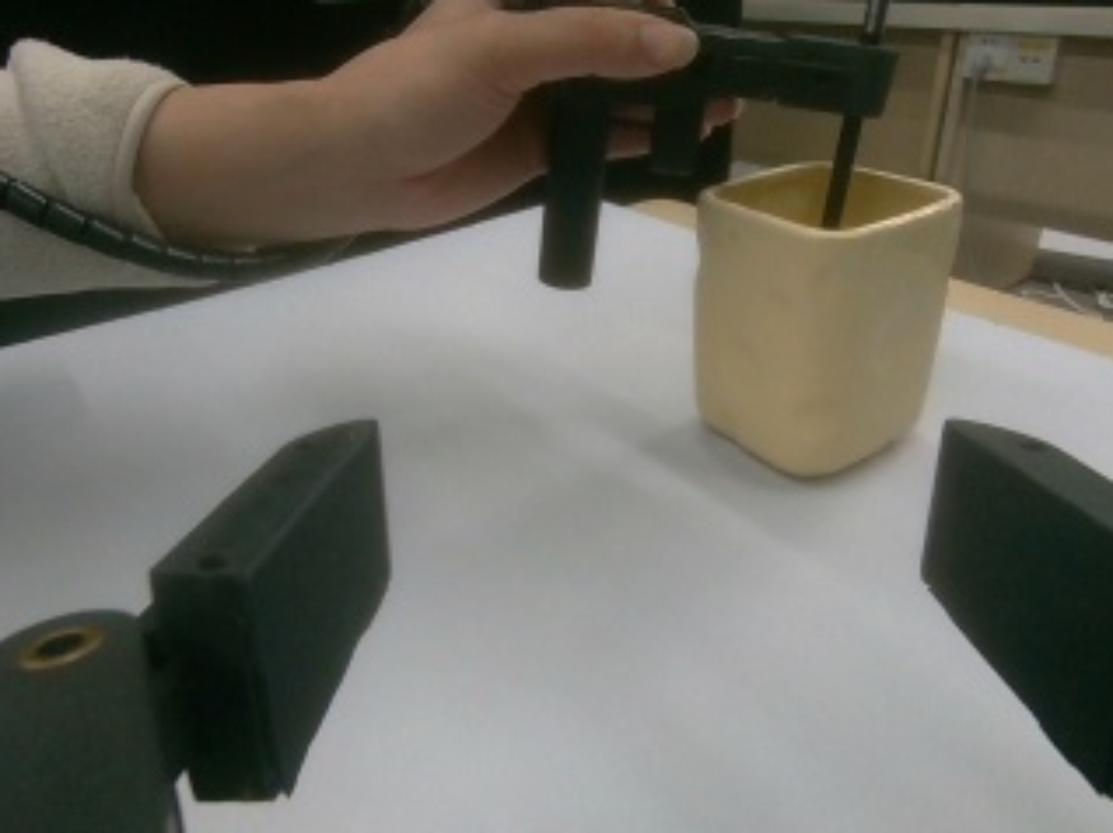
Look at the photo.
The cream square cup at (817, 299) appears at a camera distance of 0.28 m.
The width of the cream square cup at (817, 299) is 0.10 m.
